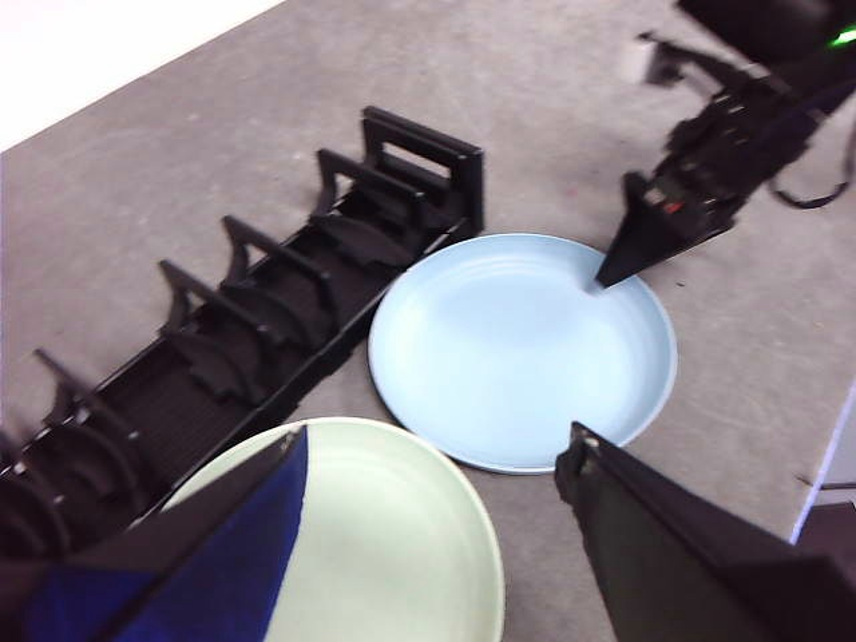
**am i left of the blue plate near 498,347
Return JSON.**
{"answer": true}

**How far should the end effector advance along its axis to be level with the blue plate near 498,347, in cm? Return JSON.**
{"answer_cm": 28}

